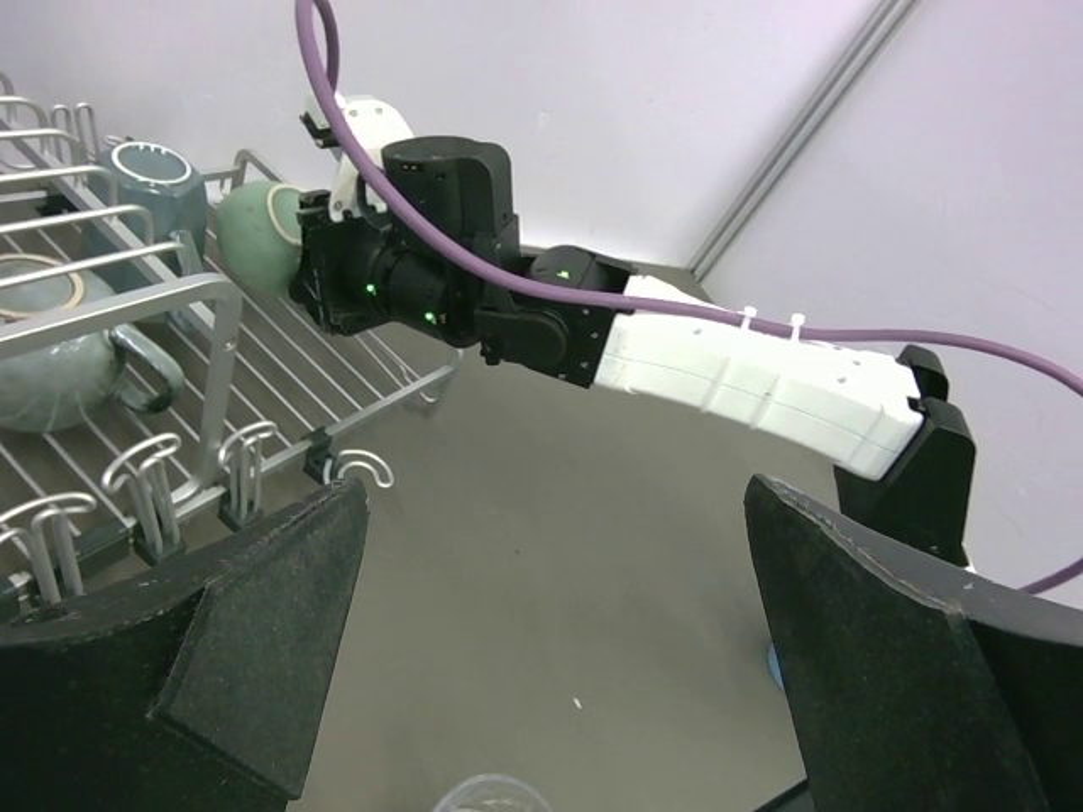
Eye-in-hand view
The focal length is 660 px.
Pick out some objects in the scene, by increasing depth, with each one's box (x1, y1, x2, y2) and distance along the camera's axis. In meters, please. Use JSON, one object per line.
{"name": "gray mug", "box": [0, 254, 184, 433], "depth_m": 0.378}
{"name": "gray mug", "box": [85, 140, 208, 293], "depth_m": 0.442}
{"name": "metal dish rack", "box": [0, 73, 462, 617], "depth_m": 0.554}

